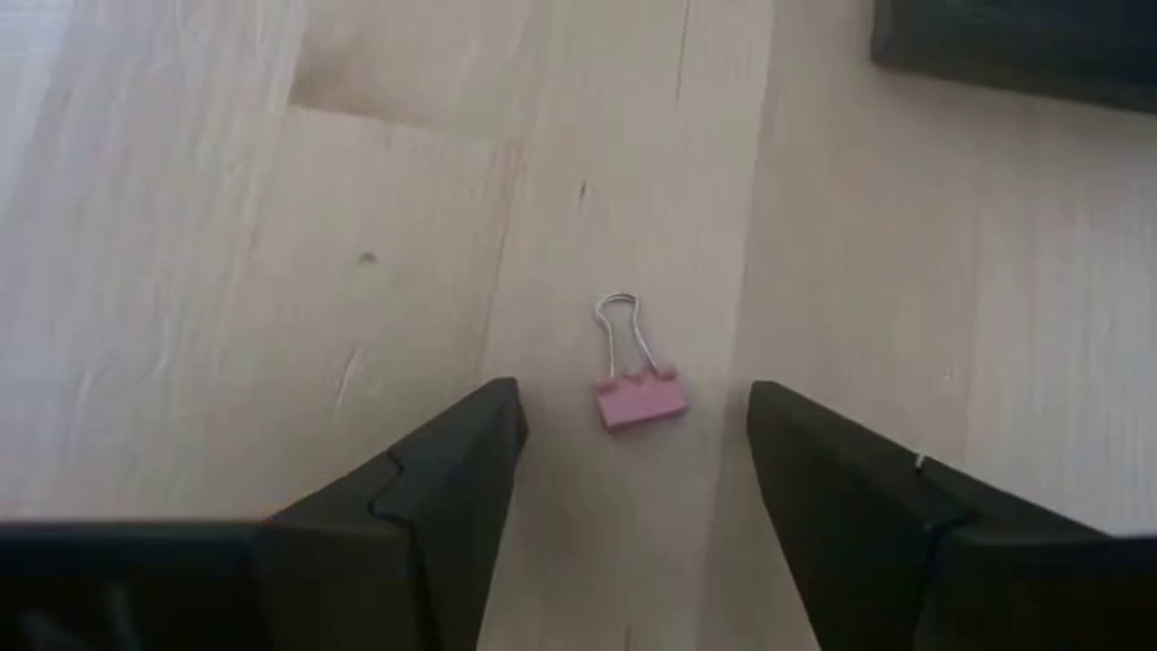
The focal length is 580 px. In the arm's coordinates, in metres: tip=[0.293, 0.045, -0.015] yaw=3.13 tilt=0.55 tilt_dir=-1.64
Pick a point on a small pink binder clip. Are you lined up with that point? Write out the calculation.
Small pink binder clip: pixel (637, 391)
Going straight down, the gripper lands at: (634, 422)
Gap right in the image: about 0.000 m
Gap up in the image: about 0.005 m
Image right, in the arm's axes = (cos(yaw), sin(yaw)) = (cos(3.13), sin(3.13)) = (-1.000, 0.012)
Image up, in the arm's axes = (-sin(yaw), cos(yaw)) = (-0.012, -1.000)
Move = gap right * image right + gap up * image up = 0.000 * (-1.000, 0.012) + 0.005 * (-0.012, -1.000) = (0.000, -0.005) m
Goal = tip + move = (0.293, 0.045) + (0.000, -0.005) = (0.293, 0.040) m
Distance to move = sqrt(0.000^2 + (-0.005)^2) = 0.005 m
Lined up (within 0.02 m)? 0.005 < 0.02, so yes
